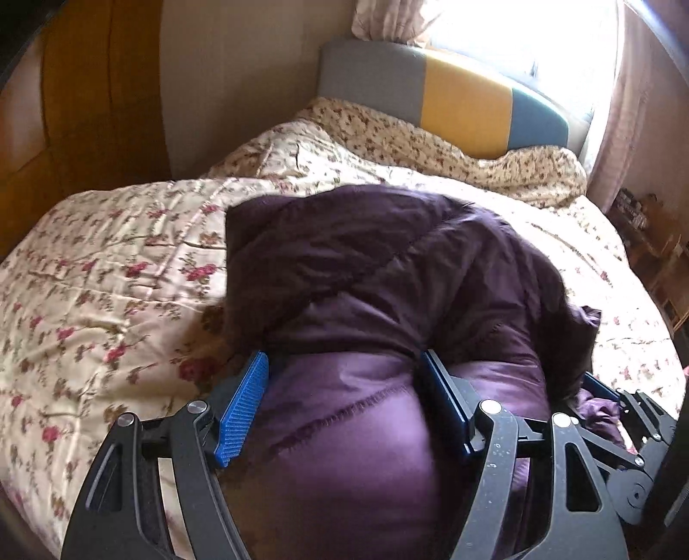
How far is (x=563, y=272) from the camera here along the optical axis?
303 mm

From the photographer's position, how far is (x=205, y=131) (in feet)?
3.340

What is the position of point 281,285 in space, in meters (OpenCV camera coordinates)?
(-0.028, -0.001, 0.114)

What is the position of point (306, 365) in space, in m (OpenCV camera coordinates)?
(-0.014, 0.030, 0.098)

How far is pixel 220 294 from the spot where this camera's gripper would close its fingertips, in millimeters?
134

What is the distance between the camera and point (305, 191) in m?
0.327

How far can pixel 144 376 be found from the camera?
0.484ft

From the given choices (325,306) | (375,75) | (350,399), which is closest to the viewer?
(350,399)

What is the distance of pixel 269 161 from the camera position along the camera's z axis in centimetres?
46.1

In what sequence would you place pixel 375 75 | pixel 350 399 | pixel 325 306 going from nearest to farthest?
pixel 350 399
pixel 325 306
pixel 375 75

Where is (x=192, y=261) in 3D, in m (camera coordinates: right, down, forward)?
(-0.151, -0.026, 0.231)

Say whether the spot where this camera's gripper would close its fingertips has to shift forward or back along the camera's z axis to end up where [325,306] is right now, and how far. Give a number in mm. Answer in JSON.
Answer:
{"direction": "back", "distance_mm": 23}

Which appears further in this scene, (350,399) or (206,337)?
(206,337)

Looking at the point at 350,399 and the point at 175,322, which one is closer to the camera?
the point at 350,399

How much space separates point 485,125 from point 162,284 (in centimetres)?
107.6

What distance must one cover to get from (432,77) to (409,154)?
32.6 cm

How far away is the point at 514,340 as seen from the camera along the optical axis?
0.110m

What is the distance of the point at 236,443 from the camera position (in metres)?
0.069

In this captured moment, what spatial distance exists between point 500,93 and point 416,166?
0.512m

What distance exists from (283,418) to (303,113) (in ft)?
3.064

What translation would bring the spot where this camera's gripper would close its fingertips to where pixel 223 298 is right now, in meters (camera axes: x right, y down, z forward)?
(-0.100, -0.026, 0.074)

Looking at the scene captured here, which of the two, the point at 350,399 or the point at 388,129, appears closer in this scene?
the point at 350,399

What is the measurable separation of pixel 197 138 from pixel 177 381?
4.485 ft

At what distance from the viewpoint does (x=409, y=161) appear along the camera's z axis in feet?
2.692

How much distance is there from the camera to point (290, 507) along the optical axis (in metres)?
0.059

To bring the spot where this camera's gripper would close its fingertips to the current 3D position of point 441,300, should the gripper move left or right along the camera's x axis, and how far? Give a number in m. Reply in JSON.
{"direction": "right", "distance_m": 0.045}

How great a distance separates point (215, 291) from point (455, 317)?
188 millimetres
